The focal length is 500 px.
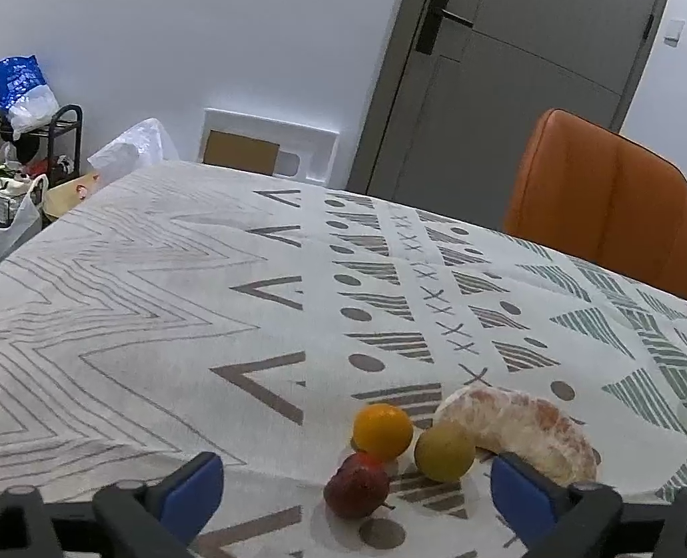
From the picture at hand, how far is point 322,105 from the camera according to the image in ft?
5.222

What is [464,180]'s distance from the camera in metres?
1.699

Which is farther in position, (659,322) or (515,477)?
(659,322)

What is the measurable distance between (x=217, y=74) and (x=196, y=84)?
80mm

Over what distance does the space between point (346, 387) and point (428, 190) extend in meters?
1.563

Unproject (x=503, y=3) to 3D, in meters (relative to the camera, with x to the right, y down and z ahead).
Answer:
(0.514, -0.936, 1.411)

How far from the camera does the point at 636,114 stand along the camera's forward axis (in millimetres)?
1498

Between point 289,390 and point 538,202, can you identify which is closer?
point 289,390

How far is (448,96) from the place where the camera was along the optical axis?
1.571m

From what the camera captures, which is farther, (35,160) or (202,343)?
(35,160)

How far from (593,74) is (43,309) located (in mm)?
1808

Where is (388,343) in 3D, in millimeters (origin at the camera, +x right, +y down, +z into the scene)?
(25, 36, 273)

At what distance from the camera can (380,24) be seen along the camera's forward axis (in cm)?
146.6

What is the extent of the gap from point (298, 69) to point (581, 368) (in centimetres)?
147.8

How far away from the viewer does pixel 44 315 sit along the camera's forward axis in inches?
8.84

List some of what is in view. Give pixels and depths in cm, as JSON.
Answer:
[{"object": "small red fruit", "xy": [357, 485], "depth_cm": 16.7}, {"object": "yellow-green fruit", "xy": [444, 451], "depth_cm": 19.2}, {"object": "grey door", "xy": [526, 37], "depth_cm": 146.0}, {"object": "small orange", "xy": [382, 431], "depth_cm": 19.7}]

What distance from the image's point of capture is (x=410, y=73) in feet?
5.046

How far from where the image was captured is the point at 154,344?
226 millimetres
